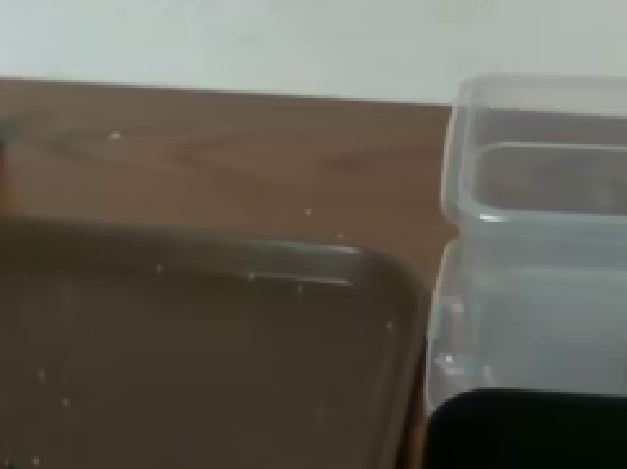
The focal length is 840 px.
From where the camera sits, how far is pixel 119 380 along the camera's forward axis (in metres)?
0.373

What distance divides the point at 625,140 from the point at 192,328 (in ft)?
0.723

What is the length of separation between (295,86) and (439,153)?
145 mm

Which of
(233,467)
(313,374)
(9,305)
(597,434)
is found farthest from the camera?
(9,305)

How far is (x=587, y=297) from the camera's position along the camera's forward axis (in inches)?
12.24

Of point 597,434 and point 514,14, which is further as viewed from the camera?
point 514,14

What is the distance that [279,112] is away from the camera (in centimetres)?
61.6

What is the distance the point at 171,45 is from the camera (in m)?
0.650

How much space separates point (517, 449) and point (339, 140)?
1.038 feet

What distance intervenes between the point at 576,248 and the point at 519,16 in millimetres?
335

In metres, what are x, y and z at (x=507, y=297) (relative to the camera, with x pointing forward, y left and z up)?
(0.314, -0.074, -0.024)

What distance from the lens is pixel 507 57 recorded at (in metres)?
0.590

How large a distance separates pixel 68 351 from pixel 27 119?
0.286 m

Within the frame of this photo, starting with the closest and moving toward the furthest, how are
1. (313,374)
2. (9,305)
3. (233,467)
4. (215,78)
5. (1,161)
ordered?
1. (233,467)
2. (313,374)
3. (9,305)
4. (1,161)
5. (215,78)

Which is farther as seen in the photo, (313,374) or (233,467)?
(313,374)

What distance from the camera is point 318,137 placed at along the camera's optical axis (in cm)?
57.9

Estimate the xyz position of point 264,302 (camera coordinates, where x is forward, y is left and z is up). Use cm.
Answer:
(41.4, 2.2, -3.3)

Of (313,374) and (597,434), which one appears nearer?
(597,434)

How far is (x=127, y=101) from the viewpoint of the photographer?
2.118ft

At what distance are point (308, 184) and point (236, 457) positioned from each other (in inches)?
8.92

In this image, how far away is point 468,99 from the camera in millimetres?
364

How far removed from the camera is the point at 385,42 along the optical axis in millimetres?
606

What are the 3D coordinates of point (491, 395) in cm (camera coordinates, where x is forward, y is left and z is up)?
(28.9, -6.3, -5.7)
